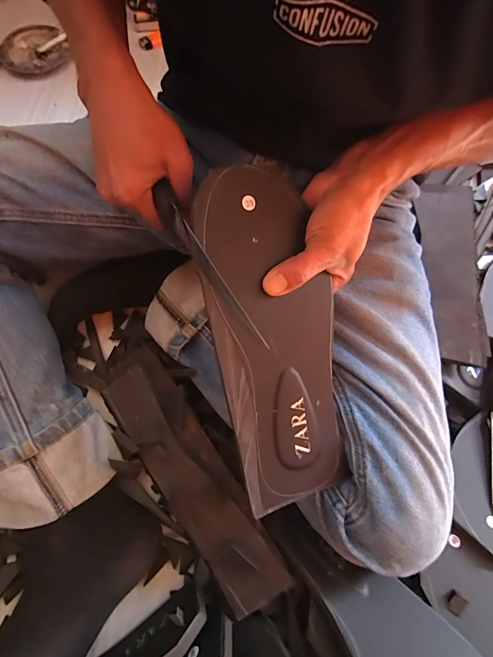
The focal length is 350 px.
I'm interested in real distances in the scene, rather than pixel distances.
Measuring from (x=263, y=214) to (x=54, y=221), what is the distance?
0.22 meters

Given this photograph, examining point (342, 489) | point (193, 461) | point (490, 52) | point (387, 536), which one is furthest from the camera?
point (193, 461)

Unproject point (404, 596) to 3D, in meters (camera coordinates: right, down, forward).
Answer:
(0.137, 0.233, 0.302)

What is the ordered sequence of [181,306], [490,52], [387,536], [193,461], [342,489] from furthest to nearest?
[181,306] → [193,461] → [342,489] → [387,536] → [490,52]

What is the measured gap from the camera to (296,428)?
0.28m

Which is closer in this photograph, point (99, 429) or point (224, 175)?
point (224, 175)

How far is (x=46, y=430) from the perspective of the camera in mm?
321

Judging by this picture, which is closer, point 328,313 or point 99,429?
point 328,313

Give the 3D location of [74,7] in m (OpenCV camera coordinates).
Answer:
(-0.120, -0.224, 0.243)

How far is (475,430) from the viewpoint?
382mm

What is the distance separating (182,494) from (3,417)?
0.587 feet

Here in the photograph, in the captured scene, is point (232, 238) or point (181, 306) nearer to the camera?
point (232, 238)

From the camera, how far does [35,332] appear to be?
349 mm

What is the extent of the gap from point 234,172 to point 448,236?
13.97 inches

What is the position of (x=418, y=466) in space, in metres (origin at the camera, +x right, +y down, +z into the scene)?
(0.134, 0.107, 0.272)

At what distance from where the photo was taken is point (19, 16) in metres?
0.66

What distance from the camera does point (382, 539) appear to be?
265 mm

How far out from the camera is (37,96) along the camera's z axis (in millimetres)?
580

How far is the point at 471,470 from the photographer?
0.36 meters

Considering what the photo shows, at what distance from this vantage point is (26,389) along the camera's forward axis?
1.066 feet

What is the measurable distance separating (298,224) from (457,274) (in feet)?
0.94

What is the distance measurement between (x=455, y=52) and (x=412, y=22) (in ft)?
0.12

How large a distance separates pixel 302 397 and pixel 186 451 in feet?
0.48
